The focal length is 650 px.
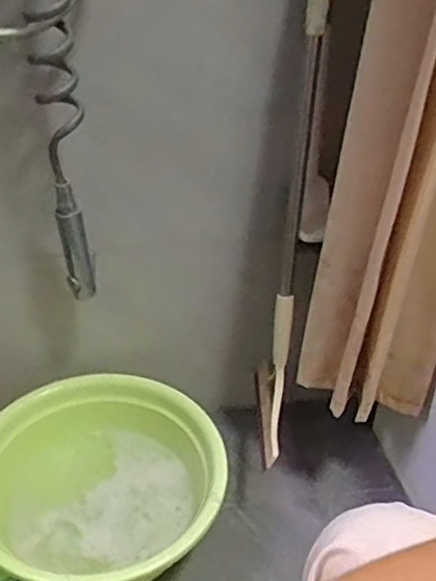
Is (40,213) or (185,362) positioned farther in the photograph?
(185,362)

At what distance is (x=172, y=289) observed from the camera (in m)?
1.026

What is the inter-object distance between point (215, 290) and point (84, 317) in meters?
0.210

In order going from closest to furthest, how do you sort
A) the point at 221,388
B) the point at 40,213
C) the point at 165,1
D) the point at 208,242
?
the point at 165,1, the point at 40,213, the point at 208,242, the point at 221,388

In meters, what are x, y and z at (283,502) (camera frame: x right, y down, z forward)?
(0.104, 0.335, 1.009)

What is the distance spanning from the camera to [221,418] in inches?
44.17

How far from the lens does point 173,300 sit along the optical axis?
103.4 cm

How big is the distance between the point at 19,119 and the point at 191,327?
0.417 m

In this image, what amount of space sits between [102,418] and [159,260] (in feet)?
0.892

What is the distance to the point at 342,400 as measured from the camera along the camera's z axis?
880 mm

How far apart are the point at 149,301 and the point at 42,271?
0.174m

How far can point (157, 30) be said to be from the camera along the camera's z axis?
2.677 ft

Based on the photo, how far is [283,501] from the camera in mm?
1009

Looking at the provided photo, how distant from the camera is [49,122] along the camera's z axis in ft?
2.659

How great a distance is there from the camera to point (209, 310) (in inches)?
41.18

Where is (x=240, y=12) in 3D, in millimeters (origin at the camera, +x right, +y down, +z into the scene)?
(25, -315, 782)

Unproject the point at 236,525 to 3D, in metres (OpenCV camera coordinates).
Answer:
(0.029, 0.361, 0.971)

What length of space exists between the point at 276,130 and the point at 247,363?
0.409m

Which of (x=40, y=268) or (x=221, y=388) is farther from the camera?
(x=221, y=388)

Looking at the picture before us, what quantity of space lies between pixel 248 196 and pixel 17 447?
51.0cm

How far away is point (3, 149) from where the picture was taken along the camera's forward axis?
83.7cm

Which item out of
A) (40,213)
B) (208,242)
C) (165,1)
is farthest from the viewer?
(208,242)

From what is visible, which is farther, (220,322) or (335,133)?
(220,322)
